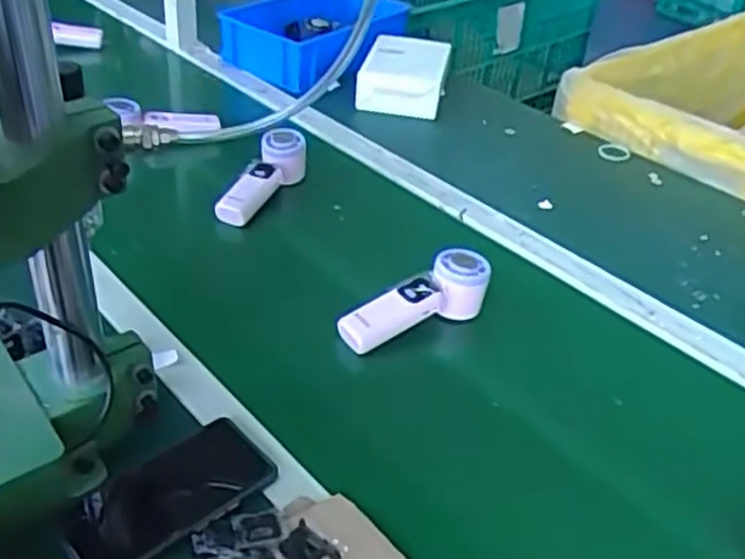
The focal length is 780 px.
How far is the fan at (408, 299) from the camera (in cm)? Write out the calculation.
Endpoints: (354, 352), (489, 263)
Actual span ≈ 16.2 cm
Apparent span = √((489 - 354)² + (352 - 263)²) = 162 px
Depth = focal length × actual span / apparent span = 780 × 16.2 / 162 = 78.0 cm
